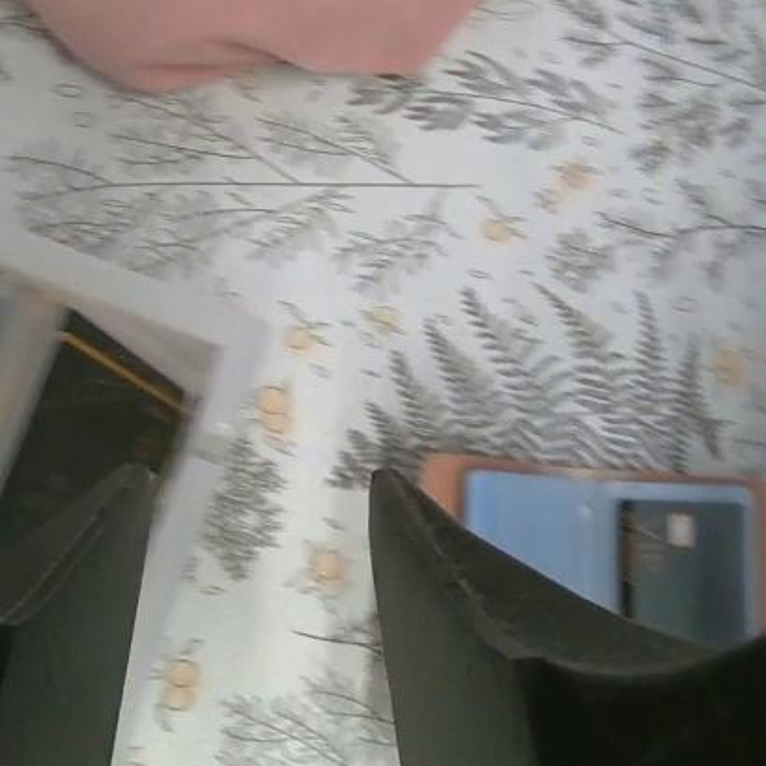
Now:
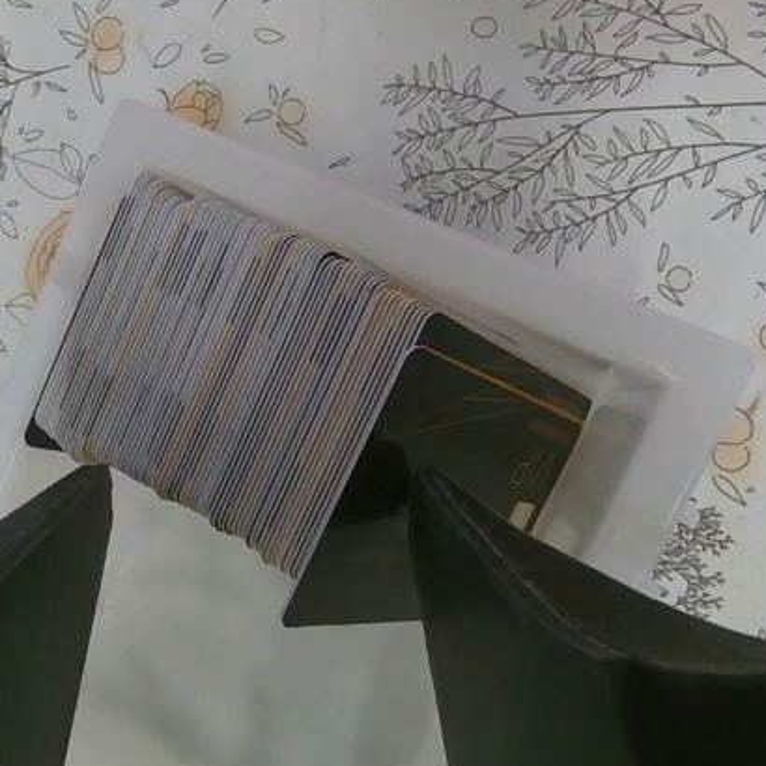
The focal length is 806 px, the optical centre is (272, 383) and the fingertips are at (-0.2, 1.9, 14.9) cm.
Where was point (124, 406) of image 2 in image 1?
out of view
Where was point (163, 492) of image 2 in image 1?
out of view
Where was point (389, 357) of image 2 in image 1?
[40, 341]
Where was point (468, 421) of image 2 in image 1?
[97, 400]
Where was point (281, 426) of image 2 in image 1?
out of view
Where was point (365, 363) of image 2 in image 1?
[22, 345]
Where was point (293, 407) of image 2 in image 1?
out of view
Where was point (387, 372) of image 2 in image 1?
[39, 351]
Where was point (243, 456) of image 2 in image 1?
out of view
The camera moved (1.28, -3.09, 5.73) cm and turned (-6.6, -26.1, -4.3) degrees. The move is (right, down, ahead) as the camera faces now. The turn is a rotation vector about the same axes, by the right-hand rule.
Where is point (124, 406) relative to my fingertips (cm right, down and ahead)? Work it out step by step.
Same point in image 1: out of view, so can't triangulate
Depth ≈ 14.9 cm
Right of the camera = (x - centre x) · depth / focal length = (124 - 272) · 14.9 / 806 = -2.7 cm
Down from the camera = (y - centre y) · depth / focal length = (406 - 383) · 14.9 / 806 = 0.4 cm
From the fingertips = (right, down, depth) - fingertips = (-2.7, 0.4, 14.9) - (-0.2, 1.9, 14.9) = (-2.5, -1.5, 0.0) cm
Between the fingers? maybe
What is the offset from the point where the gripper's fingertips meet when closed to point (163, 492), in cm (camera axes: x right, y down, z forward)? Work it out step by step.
Same point in image 1: out of view, so can't triangulate
Depth ≈ 14.7 cm
Right of the camera = (x - centre x) · depth / focal length = (163 - 272) · 14.7 / 806 = -2.0 cm
Down from the camera = (y - centre y) · depth / focal length = (492 - 383) · 14.7 / 806 = 2.0 cm
From the fingertips = (right, down, depth) - fingertips = (-2.0, 2.0, 14.7) - (-0.2, 1.9, 14.9) = (-1.8, 0.1, -0.2) cm
Between the fingers? yes
